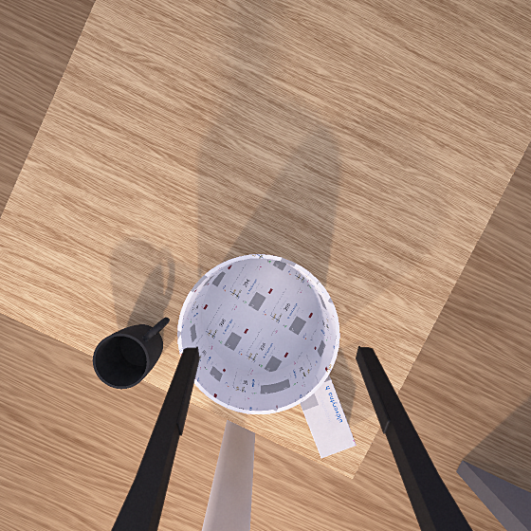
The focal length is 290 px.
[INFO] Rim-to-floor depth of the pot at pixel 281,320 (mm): 112
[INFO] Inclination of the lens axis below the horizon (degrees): 87
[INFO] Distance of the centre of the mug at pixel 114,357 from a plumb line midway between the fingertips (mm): 238
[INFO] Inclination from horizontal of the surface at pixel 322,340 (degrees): 89
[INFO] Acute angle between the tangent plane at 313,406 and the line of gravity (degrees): 90
